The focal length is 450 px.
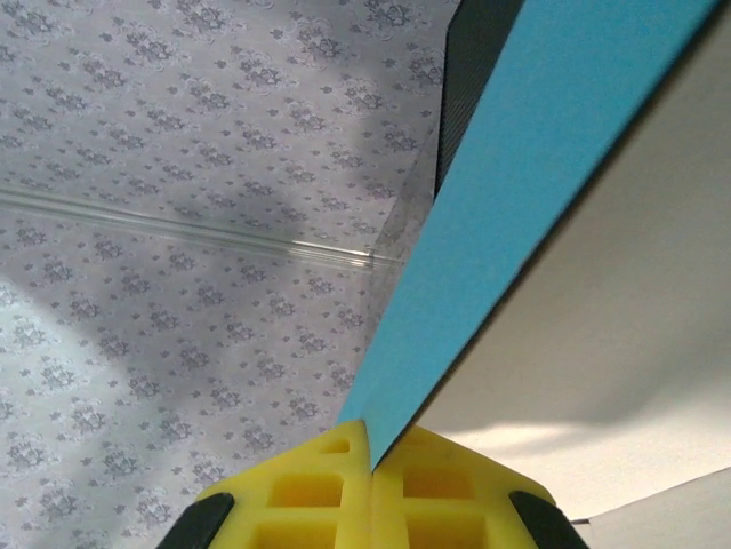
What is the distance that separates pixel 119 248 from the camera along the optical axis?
81.6 cm

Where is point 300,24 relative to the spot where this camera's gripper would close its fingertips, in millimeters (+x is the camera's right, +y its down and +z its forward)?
(-73, -308, 389)

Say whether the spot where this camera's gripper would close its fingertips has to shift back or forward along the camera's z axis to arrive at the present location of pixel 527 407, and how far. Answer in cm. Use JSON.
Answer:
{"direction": "forward", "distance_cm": 3.5}

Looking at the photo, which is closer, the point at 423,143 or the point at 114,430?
the point at 423,143

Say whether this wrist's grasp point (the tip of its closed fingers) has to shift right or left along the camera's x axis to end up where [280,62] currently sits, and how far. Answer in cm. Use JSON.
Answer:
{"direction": "left", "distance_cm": 10.4}

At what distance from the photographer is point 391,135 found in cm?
61.5

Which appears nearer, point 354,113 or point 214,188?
point 354,113

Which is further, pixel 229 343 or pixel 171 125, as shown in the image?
pixel 229 343

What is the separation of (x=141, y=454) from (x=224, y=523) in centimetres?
74.4

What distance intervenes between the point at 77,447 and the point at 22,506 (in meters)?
0.09

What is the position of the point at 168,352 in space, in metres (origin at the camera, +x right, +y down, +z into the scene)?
(-0.337, 0.132, 0.754)

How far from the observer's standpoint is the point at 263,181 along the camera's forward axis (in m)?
0.73

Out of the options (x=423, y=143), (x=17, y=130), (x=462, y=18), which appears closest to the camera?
(x=462, y=18)

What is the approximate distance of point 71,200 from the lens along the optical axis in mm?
812

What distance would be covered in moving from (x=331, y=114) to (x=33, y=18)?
35.2 centimetres

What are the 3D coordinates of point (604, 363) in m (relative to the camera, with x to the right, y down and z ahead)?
(0.064, 0.024, 0.119)

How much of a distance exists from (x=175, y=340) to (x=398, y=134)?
1.660 ft

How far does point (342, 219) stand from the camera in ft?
2.64

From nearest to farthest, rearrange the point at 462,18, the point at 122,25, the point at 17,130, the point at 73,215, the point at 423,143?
1. the point at 462,18
2. the point at 122,25
3. the point at 423,143
4. the point at 17,130
5. the point at 73,215

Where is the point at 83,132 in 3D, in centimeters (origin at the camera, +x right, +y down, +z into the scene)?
(-42.2, -21.3, 65.7)

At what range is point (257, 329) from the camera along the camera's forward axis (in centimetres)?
80.4

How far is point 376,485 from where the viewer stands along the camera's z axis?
0.07 meters

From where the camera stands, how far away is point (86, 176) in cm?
75.6

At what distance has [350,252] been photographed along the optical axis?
88.9cm

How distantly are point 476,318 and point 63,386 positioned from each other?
834mm

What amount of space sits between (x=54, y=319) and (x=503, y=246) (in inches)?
34.68

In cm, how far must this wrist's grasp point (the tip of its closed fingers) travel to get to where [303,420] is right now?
70.0
